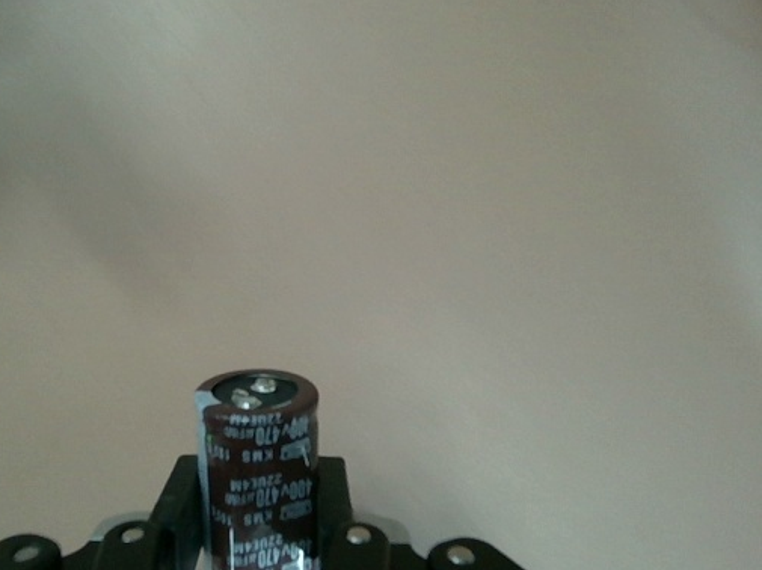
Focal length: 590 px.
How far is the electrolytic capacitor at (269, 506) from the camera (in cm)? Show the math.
Real size: about 2.6 cm
Endpoints: (202, 507), (314, 506)
Size in pixels = sqrt((314 - 202)^2 + (507 - 506)^2) = 112 px
Distance from the camera = focal length * real size / size in pixels = 590 * 2.6 / 112 = 13.7 cm
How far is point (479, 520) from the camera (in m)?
0.349
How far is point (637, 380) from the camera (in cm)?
34.4
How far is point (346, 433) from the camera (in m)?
0.341
